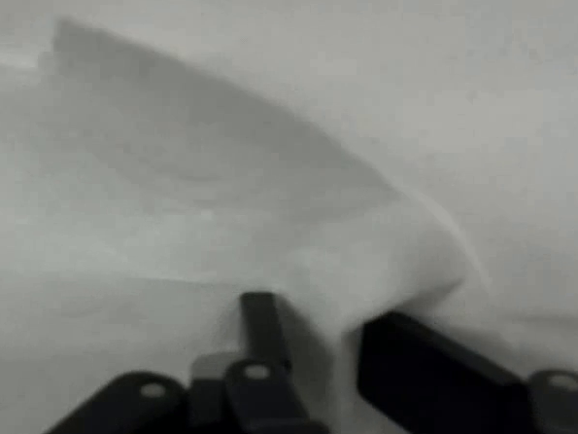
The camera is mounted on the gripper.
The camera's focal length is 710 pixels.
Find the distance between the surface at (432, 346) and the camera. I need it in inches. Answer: approximately 5.7 inches
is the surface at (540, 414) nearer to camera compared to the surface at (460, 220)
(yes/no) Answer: yes
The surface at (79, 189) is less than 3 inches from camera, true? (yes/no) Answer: no
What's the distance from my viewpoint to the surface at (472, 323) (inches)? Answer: approximately 6.4 inches
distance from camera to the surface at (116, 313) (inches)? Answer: approximately 7.0 inches
